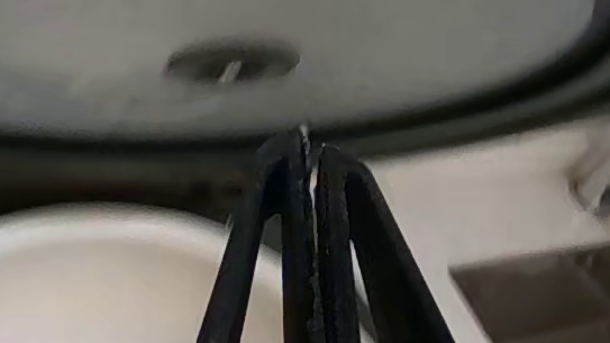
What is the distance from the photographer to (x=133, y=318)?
0.357 m

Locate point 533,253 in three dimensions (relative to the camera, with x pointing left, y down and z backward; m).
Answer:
(-0.217, 0.080, -0.726)

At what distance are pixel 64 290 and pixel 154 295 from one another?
0.044m

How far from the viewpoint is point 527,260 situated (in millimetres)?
725

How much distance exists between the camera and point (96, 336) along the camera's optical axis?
1.170 ft

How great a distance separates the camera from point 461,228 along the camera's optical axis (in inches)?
27.42

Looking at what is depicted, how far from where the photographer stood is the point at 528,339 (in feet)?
2.985

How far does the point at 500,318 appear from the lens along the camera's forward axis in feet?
2.666

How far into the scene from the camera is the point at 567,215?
787mm

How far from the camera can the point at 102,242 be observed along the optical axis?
31.3cm

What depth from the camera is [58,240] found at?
0.301m

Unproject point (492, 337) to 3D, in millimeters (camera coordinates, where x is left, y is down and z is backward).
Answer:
(-210, 189, -847)

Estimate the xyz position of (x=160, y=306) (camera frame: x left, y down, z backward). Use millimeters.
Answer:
(72, 67, -355)
